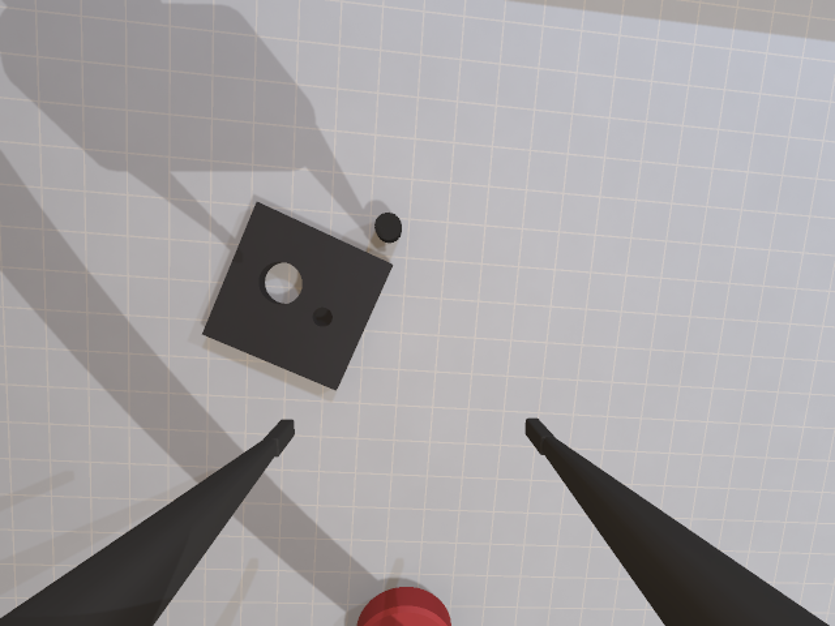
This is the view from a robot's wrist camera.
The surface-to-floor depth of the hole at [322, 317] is 0.4in.
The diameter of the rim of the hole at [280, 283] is 1.3in.
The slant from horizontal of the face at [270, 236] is 0 deg.
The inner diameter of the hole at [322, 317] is 0.6in.
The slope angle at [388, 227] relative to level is 0 deg.
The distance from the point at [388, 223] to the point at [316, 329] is 4.0in.
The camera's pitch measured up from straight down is 6 deg.
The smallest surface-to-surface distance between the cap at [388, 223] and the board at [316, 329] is 0.6in.
